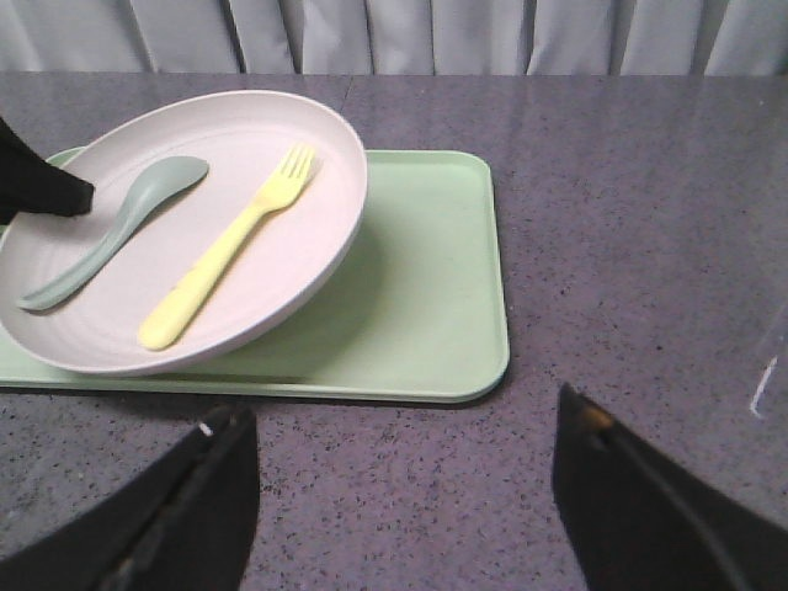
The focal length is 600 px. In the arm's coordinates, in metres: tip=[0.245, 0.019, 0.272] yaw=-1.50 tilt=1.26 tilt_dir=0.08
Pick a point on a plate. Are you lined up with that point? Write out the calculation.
Plate: at (241, 129)
Where the gripper would land, going straight down: below the picture
Error right in the picture ~ -0.114 m
Error up in the picture ~ 0.339 m
Picture right, in the arm's axes = (cos(yaw), sin(yaw)) = (cos(-1.50), sin(-1.50)) = (0.071, -0.997)
Picture up, in the arm's axes = (-sin(yaw), cos(yaw)) = (0.997, 0.071)
Move = error right * picture right + error up * picture up = -0.114 * (0.071, -0.997) + 0.339 * (0.997, 0.071) = (0.330, 0.138) m
Goal = tip + move = (0.245, 0.019) + (0.330, 0.138) = (0.575, 0.157) m
Distance to move = sqrt(0.330**2 + 0.138**2) = 0.358 m
Lined up (within 0.02 m)? 0.358 >= 0.02, so no
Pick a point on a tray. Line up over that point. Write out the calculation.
Tray: at (406, 323)
Where the gripper would land, going straight down: below the picture
Error right in the picture ~ -0.003 m
Error up in the picture ~ 0.203 m
Picture right, in the arm's axes = (cos(yaw), sin(yaw)) = (cos(-1.50), sin(-1.50)) = (0.071, -0.997)
Picture up, in the arm's axes = (-sin(yaw), cos(yaw)) = (0.997, 0.071)
Move = error right * picture right + error up * picture up = -0.003 * (0.071, -0.997) + 0.203 * (0.997, 0.071) = (0.202, 0.017) m
Goal = tip + move = (0.245, 0.019) + (0.202, 0.017) = (0.447, 0.036) m
Distance to move = sqrt(0.202**2 + 0.017**2) = 0.203 m
Lined up before the move (within 0.02 m)? 0.203 >= 0.02, so no
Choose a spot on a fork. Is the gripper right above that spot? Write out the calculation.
Fork: at (170, 317)
Where the gripper would land, going straight down: below the picture
Error right in the picture ~ -0.135 m
Error up in the picture ~ 0.186 m
Picture right, in the arm's axes = (cos(yaw), sin(yaw)) = (cos(-1.50), sin(-1.50)) = (0.071, -0.997)
Picture up, in the arm's axes = (-sin(yaw), cos(yaw)) = (0.997, 0.071)
Move = error right * picture right + error up * picture up = -0.135 * (0.071, -0.997) + 0.186 * (0.997, 0.071) = (0.176, 0.148) m
Goal = tip + move = (0.245, 0.019) + (0.176, 0.148) = (0.421, 0.167) m
Distance to move = sqrt(0.176**2 + 0.148**2) = 0.230 m
Lined up (within 0.02 m)? 0.230 >= 0.02, so no
